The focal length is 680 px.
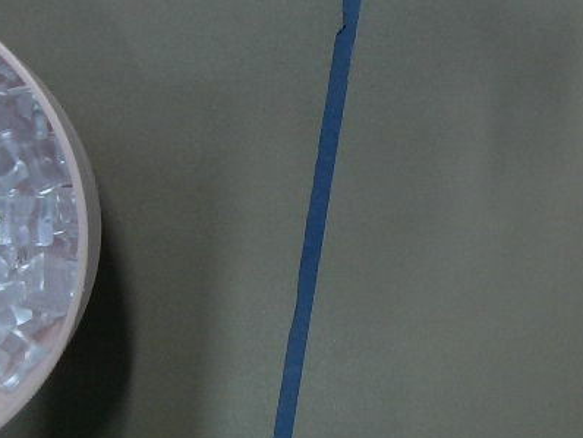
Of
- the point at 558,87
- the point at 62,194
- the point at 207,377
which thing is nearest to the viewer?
the point at 62,194

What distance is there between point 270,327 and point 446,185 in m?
0.121

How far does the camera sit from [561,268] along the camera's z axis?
0.355 meters

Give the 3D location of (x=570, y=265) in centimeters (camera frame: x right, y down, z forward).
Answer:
(15.0, 2.5, 35.5)

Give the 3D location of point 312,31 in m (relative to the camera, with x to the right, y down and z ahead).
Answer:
(0.011, -0.098, 0.354)

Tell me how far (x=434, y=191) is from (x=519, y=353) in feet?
0.329

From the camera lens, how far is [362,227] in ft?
1.182

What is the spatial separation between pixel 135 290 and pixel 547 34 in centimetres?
25.7

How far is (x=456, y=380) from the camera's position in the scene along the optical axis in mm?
363

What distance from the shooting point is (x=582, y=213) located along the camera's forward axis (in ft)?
1.156

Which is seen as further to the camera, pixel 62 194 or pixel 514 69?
pixel 514 69

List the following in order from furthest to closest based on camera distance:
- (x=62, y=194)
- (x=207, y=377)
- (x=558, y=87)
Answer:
1. (x=207, y=377)
2. (x=558, y=87)
3. (x=62, y=194)

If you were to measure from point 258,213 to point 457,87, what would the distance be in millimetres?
125

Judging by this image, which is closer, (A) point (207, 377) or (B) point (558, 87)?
(B) point (558, 87)

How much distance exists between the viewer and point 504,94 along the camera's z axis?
1.149ft

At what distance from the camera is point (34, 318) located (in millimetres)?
317

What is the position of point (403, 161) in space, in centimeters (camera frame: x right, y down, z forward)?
(5.9, -3.0, 35.6)

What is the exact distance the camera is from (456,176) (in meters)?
0.355

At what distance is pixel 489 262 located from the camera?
0.357 metres

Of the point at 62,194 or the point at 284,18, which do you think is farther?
the point at 284,18

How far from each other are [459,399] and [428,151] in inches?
5.35

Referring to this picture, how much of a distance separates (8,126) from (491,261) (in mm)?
246

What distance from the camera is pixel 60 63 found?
36.3 centimetres
